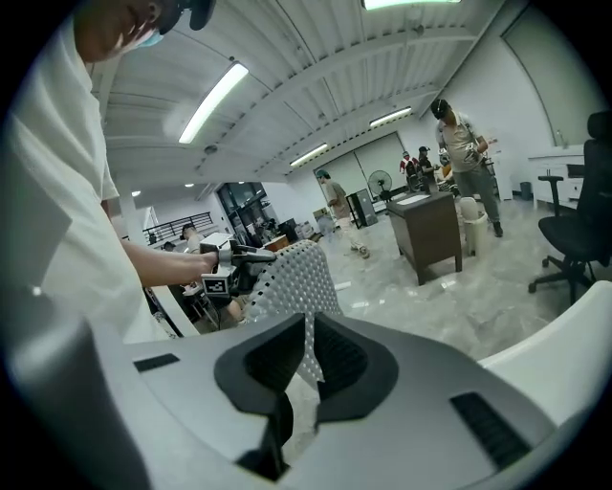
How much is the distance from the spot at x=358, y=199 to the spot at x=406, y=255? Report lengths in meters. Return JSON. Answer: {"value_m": 2.701}
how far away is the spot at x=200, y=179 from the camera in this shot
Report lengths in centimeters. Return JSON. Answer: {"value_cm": 242.1}
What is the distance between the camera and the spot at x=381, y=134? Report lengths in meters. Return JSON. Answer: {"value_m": 3.875}
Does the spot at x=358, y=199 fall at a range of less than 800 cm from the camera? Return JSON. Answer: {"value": true}
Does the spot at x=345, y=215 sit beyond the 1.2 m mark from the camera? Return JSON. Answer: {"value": true}
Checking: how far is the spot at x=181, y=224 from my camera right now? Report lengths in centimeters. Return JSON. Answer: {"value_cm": 588.1}
